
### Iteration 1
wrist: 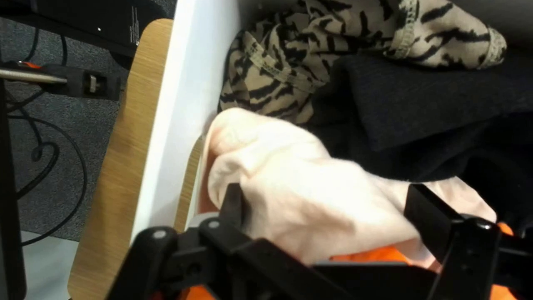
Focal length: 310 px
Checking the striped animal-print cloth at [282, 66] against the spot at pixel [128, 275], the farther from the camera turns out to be the striped animal-print cloth at [282, 66].
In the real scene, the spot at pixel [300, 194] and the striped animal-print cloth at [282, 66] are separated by 68 mm, point to point.

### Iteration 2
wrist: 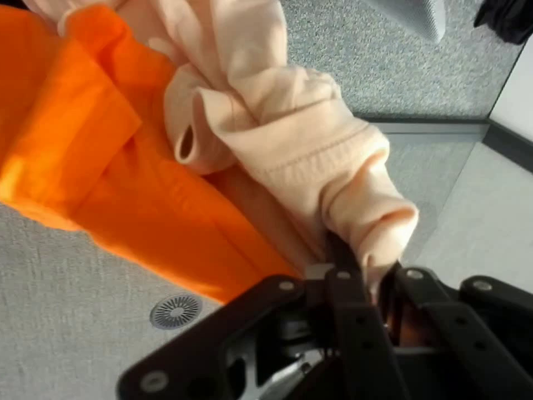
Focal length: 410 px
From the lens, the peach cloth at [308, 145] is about 156 mm away.
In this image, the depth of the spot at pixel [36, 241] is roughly 1354 mm.

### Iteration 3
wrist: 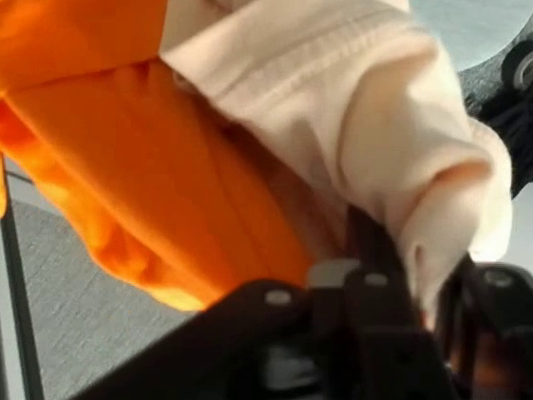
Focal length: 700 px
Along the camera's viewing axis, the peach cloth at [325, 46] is 154 mm out.
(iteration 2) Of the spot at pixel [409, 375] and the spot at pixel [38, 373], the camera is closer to the spot at pixel [409, 375].
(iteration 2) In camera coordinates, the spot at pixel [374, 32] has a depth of 1388 mm.
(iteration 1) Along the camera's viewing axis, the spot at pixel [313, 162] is 149 mm out.
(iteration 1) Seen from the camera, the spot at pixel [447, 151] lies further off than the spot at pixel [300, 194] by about 37 mm.
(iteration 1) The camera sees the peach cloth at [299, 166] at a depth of 146 mm.
